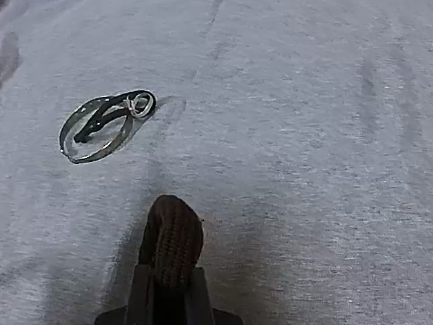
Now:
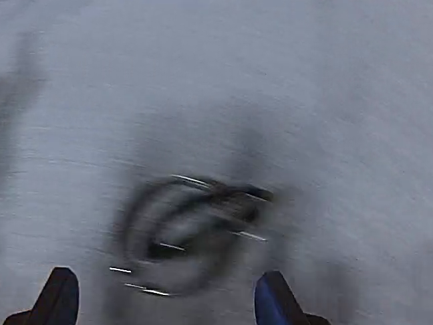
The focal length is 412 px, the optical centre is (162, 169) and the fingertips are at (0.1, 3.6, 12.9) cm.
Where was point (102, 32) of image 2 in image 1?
[65, 30]
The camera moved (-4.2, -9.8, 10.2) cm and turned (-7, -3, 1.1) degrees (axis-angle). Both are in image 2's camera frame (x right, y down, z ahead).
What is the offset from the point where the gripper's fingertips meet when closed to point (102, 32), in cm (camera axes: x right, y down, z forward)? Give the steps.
In image 1: (65, 30)
Lens distortion: too large to triangulate
Depth ≈ 32.7 cm
Right of the camera ≈ -5.0 cm
Down from the camera ≈ -11.4 cm
Offset = (right, down, depth) − fingertips = (-5.0, -11.4, 32.7) − (0.1, 3.6, 12.9) = (-5.1, -15.0, 19.8) cm
Would closing now pinch that exact spot? no
